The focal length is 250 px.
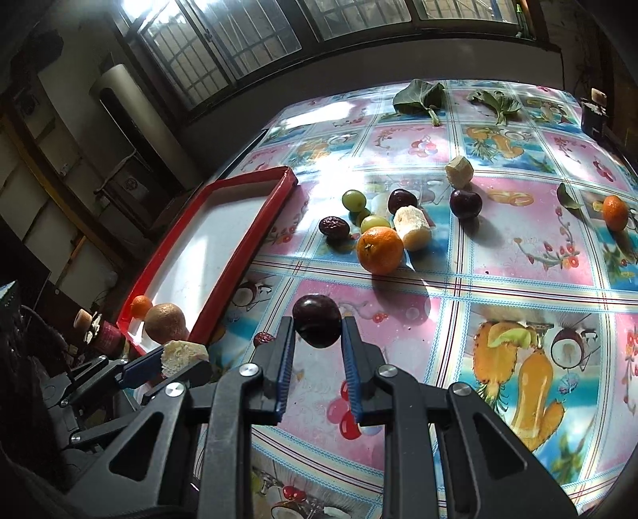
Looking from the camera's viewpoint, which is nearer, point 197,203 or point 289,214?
point 289,214

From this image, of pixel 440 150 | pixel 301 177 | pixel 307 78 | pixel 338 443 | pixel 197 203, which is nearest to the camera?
pixel 338 443

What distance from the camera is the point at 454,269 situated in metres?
0.17

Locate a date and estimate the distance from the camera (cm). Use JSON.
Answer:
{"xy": [334, 228], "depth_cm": 22.5}

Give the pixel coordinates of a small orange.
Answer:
[615,212]

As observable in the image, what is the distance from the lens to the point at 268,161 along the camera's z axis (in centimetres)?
43.9

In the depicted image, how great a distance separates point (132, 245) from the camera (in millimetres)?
1522

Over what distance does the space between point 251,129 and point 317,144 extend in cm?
137.2

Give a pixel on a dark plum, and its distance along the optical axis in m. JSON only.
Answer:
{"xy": [317, 325], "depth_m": 0.118}

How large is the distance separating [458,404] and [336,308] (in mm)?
77

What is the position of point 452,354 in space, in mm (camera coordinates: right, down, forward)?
(88, 59, 134)

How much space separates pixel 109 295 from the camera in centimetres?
147.4

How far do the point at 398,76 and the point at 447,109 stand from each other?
3.013 ft

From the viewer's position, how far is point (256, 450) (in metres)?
0.14

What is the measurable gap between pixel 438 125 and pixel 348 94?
0.29 metres

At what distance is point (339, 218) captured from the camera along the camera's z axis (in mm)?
228

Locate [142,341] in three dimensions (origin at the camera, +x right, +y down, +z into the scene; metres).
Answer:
(-0.241, 0.108, 0.266)

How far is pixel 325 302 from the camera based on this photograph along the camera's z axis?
121 millimetres

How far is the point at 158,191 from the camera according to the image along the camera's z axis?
58.52 inches

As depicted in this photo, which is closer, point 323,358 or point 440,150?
point 323,358
